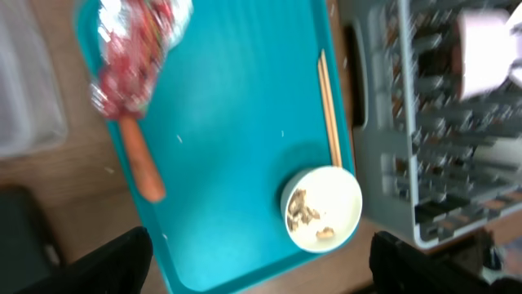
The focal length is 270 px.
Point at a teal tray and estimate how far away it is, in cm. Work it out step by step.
Pixel: (236, 100)
Edge pixels: (121, 162), (346, 123)
Apparent size = √((346 - 121)² + (162 - 123)²) = 228 px
Physical size ≈ 30.9 cm
Depth = focal length · physical size / apparent size = 270 · 30.9 / 228 = 36.6 cm
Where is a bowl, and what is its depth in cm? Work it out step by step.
Pixel: (329, 182)
Edge pixels: (321, 167), (321, 252)
Apparent size = 252 - 167 = 85 px
Physical size ≈ 12.3 cm
Depth = focal length · physical size / apparent size = 270 · 12.3 / 85 = 39.1 cm
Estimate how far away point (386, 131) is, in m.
0.358
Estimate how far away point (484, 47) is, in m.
0.324
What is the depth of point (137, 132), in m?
0.309
